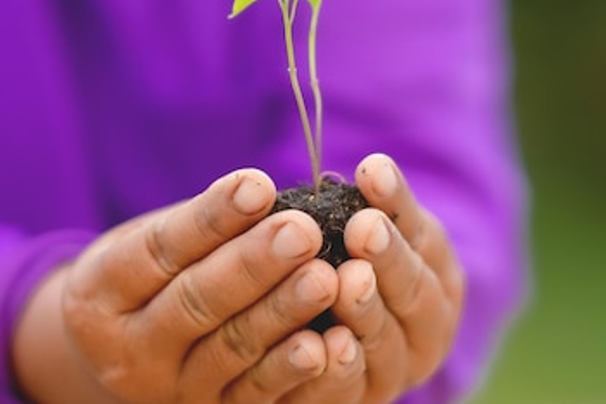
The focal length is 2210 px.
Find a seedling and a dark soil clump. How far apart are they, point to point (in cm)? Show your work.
Seedling: at (323, 189), depth: about 75.0 cm
Dark soil clump: at (327, 220), depth: about 72.8 cm
Gap across the image: about 1.0 cm
Depth gap = 75.0 - 72.8 = 2.2 cm
Straight-line distance = sqrt(gap across the image^2 + depth gap^2) = sqrt(1.0^2 + 2.2^2) = 2.4 cm
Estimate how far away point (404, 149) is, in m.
0.976
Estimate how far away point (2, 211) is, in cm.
98.8
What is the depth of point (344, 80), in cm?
97.1
